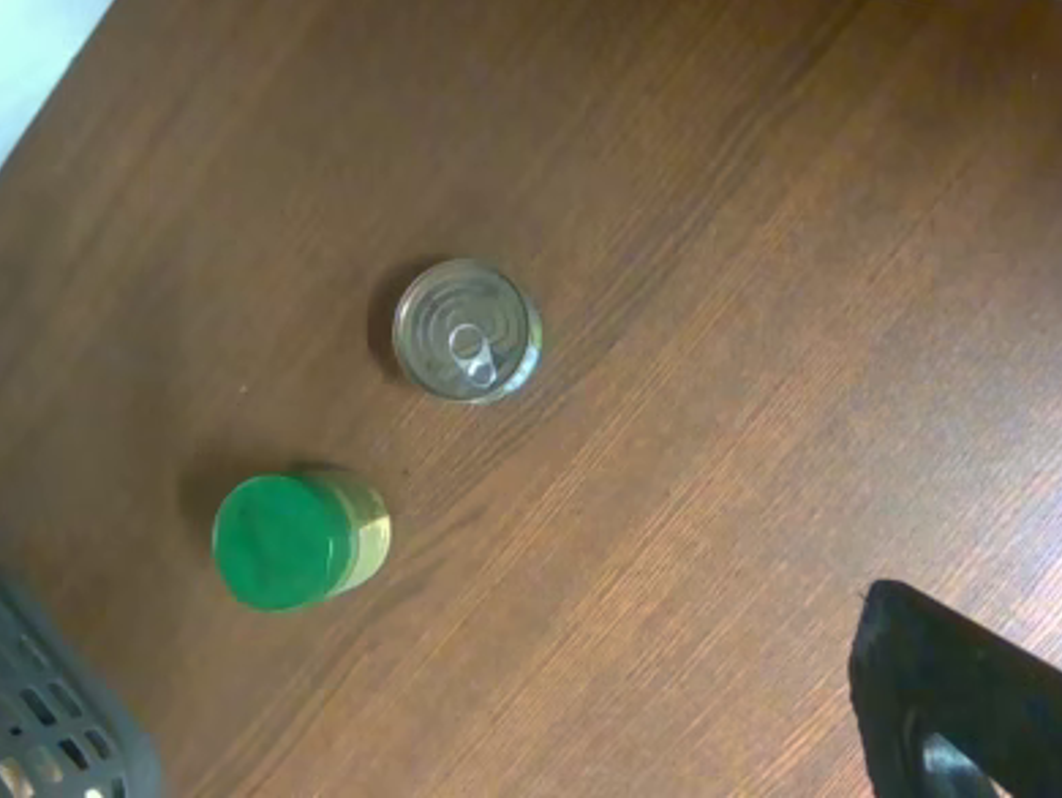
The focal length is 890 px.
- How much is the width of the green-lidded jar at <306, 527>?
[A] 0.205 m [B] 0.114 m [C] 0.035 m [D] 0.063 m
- [D] 0.063 m
